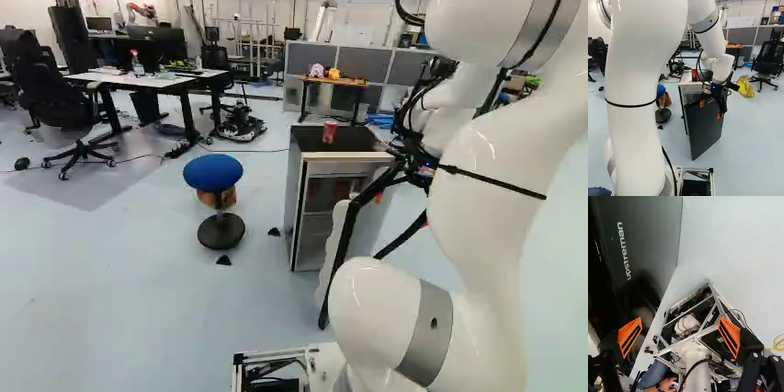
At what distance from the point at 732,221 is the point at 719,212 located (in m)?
0.110

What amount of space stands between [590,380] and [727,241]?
0.916 meters

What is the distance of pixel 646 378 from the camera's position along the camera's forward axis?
2.468 feet

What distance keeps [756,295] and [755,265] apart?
302 millimetres

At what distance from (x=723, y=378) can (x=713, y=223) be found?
1145mm

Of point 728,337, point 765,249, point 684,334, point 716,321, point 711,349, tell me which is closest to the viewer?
point 728,337

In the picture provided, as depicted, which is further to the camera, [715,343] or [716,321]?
[715,343]

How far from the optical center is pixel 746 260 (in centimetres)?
81.7

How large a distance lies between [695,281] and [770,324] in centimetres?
100.7

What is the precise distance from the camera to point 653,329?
51.32 inches

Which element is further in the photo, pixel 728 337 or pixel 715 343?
pixel 715 343

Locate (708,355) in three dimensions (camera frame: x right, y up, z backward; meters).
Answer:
(0.129, -0.352, -0.552)

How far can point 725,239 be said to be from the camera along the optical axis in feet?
2.470

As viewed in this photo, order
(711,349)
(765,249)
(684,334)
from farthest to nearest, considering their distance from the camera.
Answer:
(765,249), (684,334), (711,349)

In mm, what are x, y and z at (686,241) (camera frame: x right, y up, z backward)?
(2, 398, -766)

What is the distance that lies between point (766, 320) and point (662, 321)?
47.21 inches

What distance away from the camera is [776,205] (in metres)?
0.640

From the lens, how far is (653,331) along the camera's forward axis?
132.4 cm

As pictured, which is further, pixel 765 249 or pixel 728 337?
pixel 765 249

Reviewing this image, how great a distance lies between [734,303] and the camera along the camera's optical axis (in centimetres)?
102.7

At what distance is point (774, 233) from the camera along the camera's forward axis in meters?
0.717

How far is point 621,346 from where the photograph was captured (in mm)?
113

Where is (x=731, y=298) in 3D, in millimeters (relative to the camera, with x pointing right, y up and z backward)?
(443, -45, -999)
